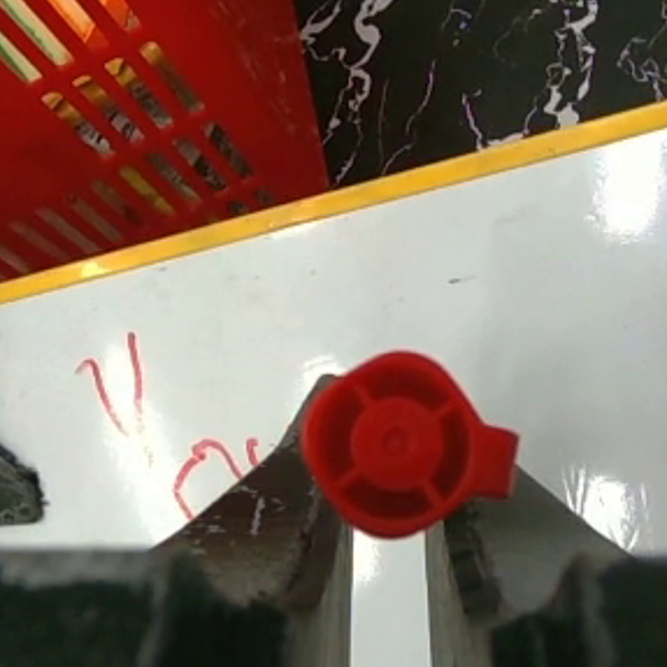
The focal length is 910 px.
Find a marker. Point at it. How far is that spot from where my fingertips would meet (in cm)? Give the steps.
Where the fingertips would meet: at (395, 407), depth ≈ 14.9 cm
Marker: at (398, 445), depth ≈ 8.6 cm
Forward = object depth - fingertip depth = 8.6 - 14.9 = -6.3 cm
Right of the fingertips ≈ 0.1 cm
Down from the fingertips ≈ -0.5 cm
Total distance = √(forward² + right² + down²) = √((-6.3)² + 0.1² + (-0.5)²) = 6.3 cm
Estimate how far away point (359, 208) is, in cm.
22.7
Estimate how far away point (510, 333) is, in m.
0.212
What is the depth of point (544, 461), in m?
0.208
